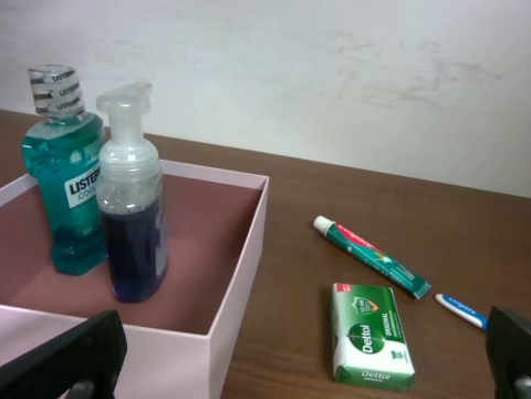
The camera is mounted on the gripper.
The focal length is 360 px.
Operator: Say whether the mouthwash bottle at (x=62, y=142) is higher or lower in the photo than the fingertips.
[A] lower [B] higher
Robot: B
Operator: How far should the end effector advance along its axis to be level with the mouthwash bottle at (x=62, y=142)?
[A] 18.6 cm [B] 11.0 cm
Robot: A
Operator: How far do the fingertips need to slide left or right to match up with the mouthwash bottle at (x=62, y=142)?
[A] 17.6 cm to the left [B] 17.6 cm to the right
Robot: A
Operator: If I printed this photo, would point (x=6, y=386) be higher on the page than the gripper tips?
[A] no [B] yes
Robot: A
